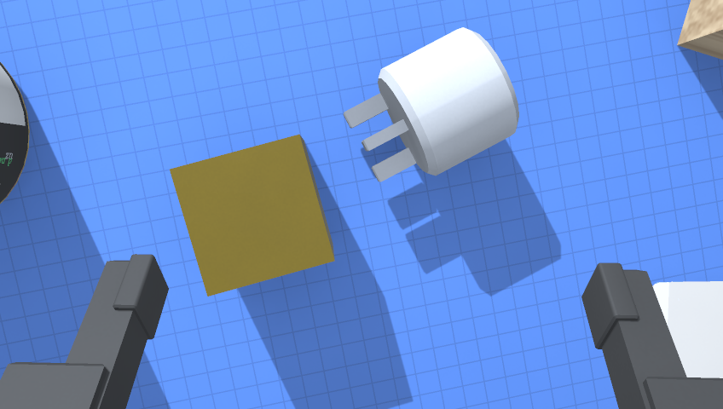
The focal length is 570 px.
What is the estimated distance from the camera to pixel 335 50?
0.216 metres

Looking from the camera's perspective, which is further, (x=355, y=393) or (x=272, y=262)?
(x=355, y=393)

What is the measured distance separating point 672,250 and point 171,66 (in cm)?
20.7

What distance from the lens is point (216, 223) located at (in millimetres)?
177

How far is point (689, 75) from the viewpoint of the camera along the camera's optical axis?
22.5 centimetres

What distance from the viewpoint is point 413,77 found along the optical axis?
181 millimetres

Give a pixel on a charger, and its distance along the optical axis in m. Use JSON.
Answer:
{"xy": [441, 105], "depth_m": 0.179}

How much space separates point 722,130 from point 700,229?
40 millimetres

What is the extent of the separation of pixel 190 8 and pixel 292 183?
8.5 centimetres

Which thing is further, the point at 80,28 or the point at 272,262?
the point at 80,28

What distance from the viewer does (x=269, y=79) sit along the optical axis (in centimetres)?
21.5

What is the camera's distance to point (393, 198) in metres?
0.221

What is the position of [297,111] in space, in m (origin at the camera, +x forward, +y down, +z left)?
(0.216, -0.035, 0.024)

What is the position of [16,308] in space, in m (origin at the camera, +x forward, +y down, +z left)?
(0.214, 0.039, 0.129)

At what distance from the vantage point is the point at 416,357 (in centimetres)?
22.6

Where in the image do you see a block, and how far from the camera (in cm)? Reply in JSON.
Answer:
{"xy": [253, 214], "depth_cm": 17.7}

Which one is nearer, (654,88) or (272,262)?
(272,262)

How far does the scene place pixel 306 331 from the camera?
0.222 metres

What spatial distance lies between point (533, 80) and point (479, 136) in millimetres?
52
